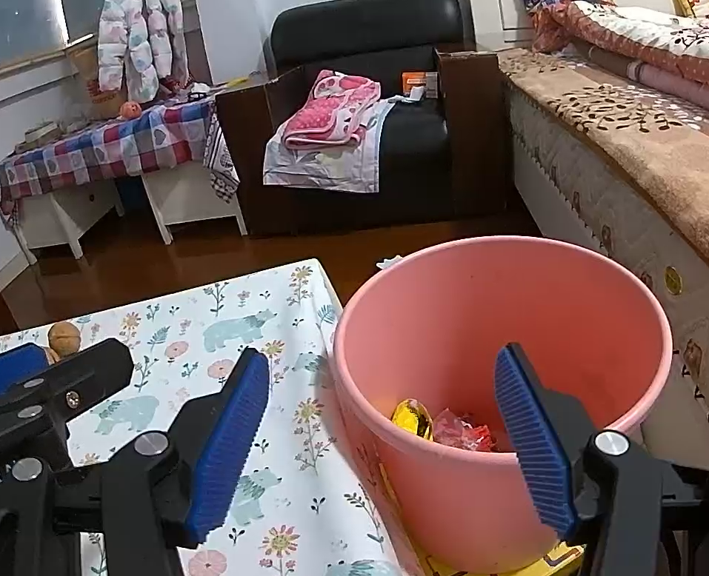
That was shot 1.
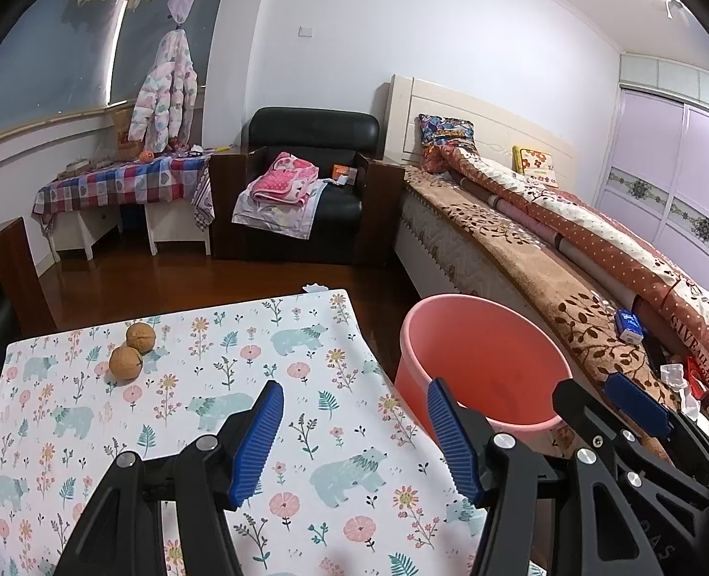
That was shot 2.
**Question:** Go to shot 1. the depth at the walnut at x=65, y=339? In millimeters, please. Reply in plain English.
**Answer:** It's 375 mm away.

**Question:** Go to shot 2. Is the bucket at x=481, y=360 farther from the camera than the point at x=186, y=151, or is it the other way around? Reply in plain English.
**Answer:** The farther one is the point at x=186, y=151.

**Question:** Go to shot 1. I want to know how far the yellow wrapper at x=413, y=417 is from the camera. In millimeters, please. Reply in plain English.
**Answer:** Looks like 367 mm.

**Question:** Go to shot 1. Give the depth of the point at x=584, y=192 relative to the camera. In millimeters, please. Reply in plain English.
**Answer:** Around 756 mm.

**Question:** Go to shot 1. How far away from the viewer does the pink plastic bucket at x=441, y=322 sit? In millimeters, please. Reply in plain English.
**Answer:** I'd estimate 392 mm.

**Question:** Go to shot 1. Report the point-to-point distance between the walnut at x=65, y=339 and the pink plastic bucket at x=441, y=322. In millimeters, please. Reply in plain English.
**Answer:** 354 mm

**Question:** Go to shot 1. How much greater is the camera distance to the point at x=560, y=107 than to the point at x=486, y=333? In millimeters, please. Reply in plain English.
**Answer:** Approximately 408 mm.

